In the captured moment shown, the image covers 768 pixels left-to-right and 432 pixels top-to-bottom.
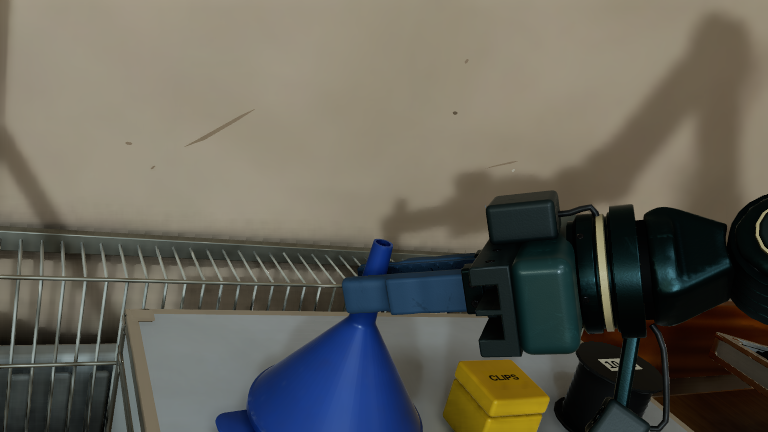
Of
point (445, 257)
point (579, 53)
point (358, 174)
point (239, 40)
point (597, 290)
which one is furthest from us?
point (579, 53)

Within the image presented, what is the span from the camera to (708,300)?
32.9 cm

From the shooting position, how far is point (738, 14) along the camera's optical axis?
2.917ft

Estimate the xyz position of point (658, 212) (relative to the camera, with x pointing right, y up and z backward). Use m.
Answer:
(0.139, 0.002, -0.334)

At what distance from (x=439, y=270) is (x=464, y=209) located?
45.1 centimetres

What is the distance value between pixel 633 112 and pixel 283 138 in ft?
1.581

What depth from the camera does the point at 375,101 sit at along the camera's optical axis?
0.705 metres

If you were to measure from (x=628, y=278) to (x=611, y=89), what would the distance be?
1.932 ft

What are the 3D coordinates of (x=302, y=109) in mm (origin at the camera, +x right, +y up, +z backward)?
(-83, 109, -673)

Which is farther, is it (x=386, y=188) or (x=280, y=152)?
(x=386, y=188)

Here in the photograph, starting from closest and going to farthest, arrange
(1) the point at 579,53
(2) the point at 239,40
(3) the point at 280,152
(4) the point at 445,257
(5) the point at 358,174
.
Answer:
(4) the point at 445,257, (2) the point at 239,40, (3) the point at 280,152, (5) the point at 358,174, (1) the point at 579,53

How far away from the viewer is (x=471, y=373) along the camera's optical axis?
47.3 cm

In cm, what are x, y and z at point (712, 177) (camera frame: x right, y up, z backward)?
(49.8, 5.8, -99.7)

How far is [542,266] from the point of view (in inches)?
12.03

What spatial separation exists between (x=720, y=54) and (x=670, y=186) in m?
0.193

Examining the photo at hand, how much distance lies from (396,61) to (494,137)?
16.7 cm

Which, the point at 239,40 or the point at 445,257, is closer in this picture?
the point at 445,257

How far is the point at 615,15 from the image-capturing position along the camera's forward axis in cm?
80.0

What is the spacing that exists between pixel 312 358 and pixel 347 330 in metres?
0.027

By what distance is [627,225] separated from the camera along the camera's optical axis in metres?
0.323

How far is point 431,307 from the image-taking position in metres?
0.362

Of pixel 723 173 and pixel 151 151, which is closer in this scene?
pixel 151 151

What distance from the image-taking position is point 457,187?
0.797 metres
